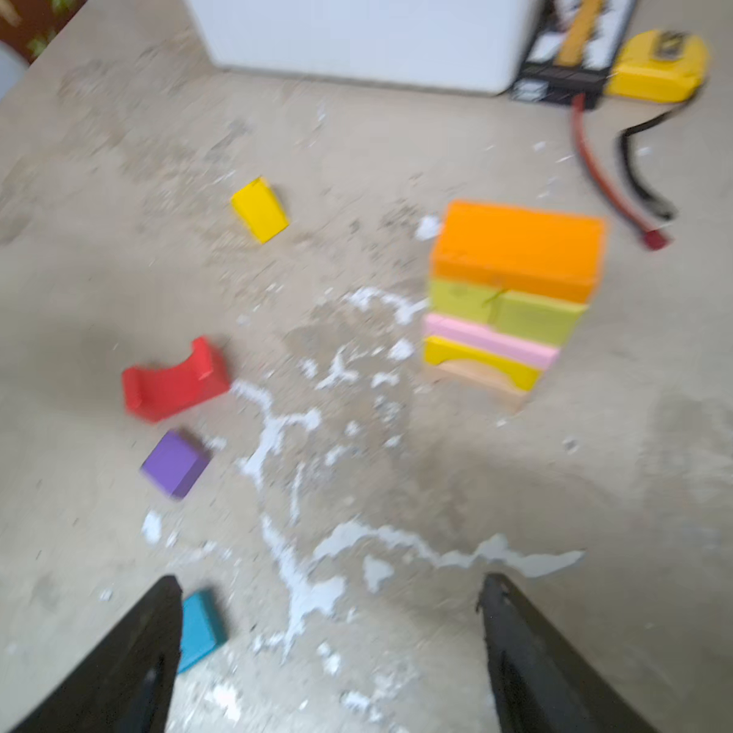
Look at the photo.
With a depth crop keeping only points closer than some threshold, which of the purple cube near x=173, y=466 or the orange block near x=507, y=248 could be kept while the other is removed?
The orange block.
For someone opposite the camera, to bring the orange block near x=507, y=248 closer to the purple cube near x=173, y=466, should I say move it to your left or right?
Right.
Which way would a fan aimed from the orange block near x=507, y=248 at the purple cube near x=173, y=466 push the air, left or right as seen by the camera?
Left.
